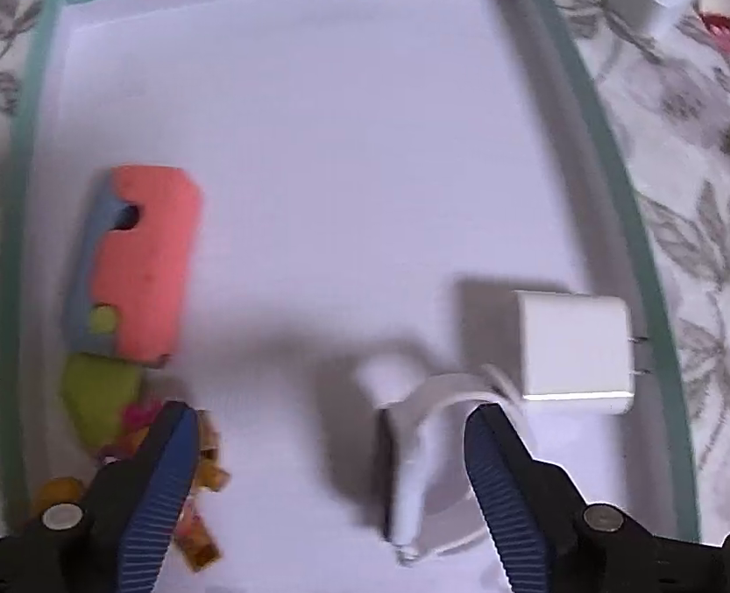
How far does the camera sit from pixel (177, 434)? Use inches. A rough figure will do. 4 inches.
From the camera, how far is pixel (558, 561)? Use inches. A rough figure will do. 3 inches.
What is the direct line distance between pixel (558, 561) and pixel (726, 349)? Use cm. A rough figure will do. 19 centimetres.
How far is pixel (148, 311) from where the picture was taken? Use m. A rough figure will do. 0.16 metres.
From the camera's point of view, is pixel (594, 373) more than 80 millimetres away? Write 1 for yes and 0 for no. 1
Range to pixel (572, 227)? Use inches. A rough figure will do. 8 inches.
